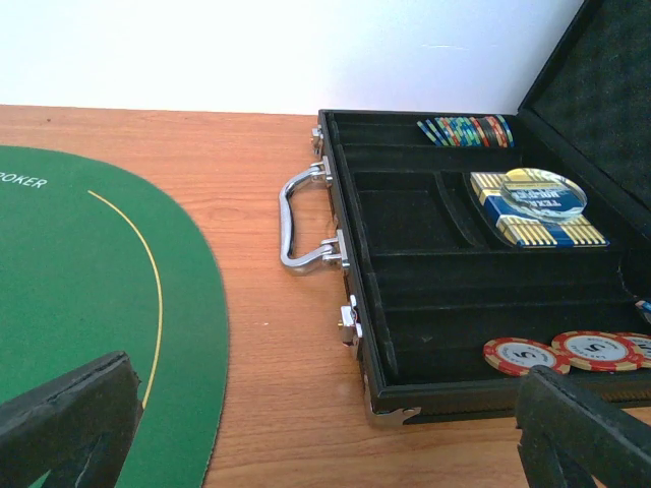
1. Tell me how far the end effector's fingertips are from the chip @ (512, 356). Answer in a sentence.
The separation between the fingertips and the chip @ (512, 356) measures 14.5 centimetres.
2. Looking at this frame, should the TCP go left to align with the black hinged case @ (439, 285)? Answer yes or no.
No
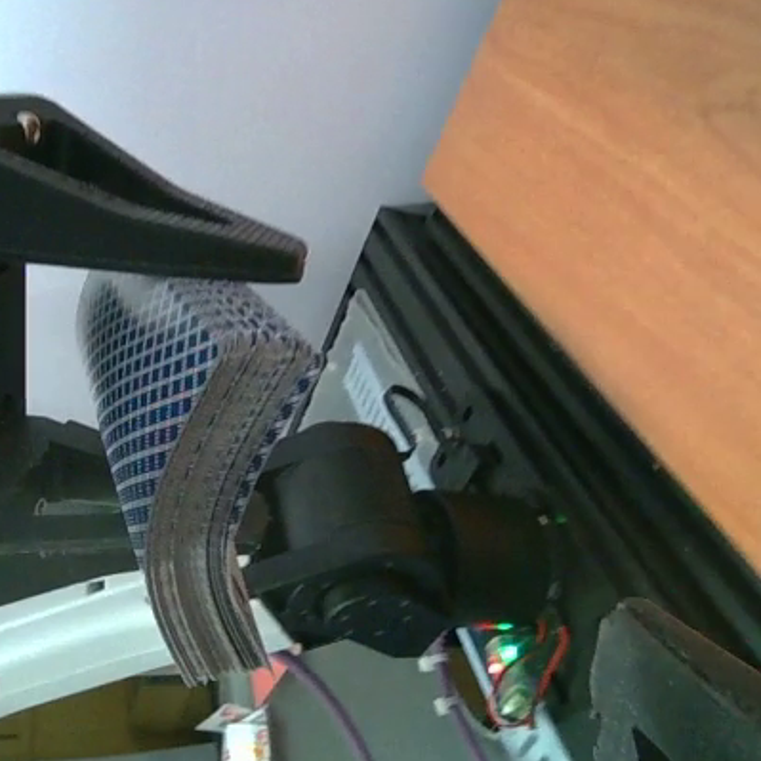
3. Tell me how far the end effector's fingertips are from the bowed blue diamond-backed playing card. Answer in a sentence.
The separation between the fingertips and the bowed blue diamond-backed playing card measures 3.7 centimetres.
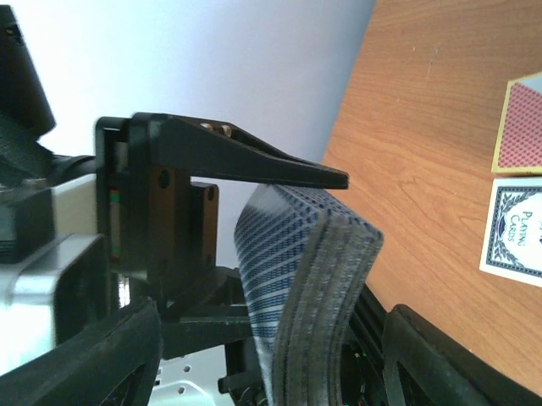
4. Tell me how far the end effector's fingertips are from the blue-backed card deck. Answer in a sentence.
The separation between the fingertips and the blue-backed card deck measures 18.8 centimetres.
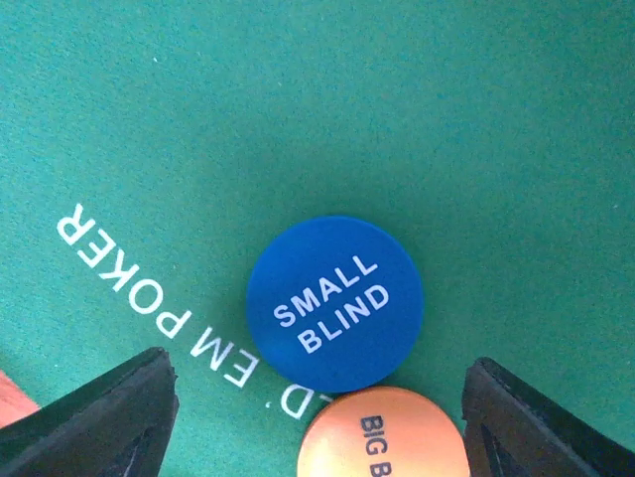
5. Tell me how far the end effector's fingertips are from the blue disc @ (335, 290). Answer in a sentence.
The separation between the fingertips and the blue disc @ (335, 290) measures 2.2 centimetres.
